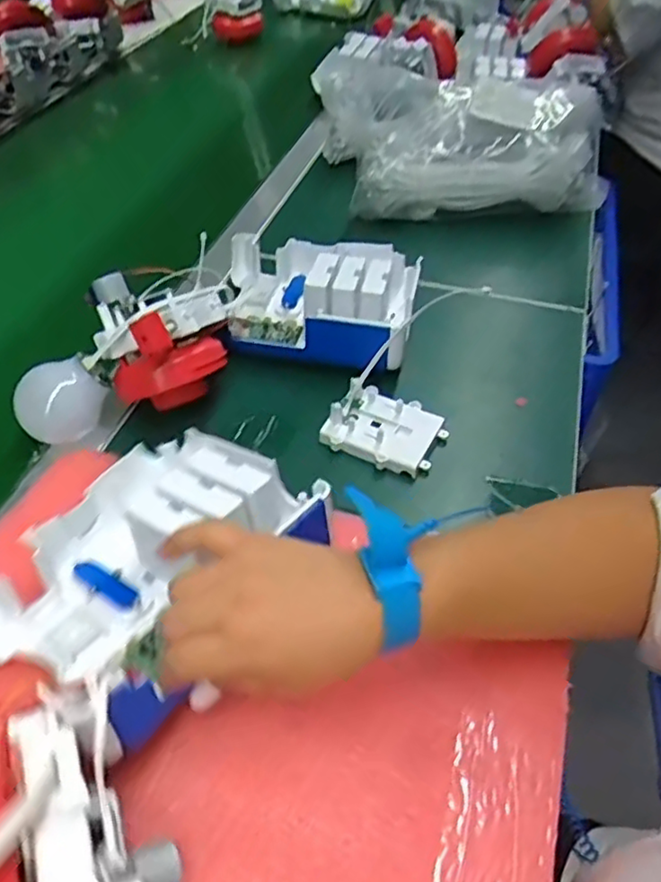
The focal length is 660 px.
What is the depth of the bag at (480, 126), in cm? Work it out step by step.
Endpoints: (328, 137), (598, 137)
Physical size ≈ 31.6 cm
Size in pixels = 598 - 328 = 270 px
Distance from the camera = focal length × physical size / size in pixels = 660 × 31.6 / 270 = 77.2 cm
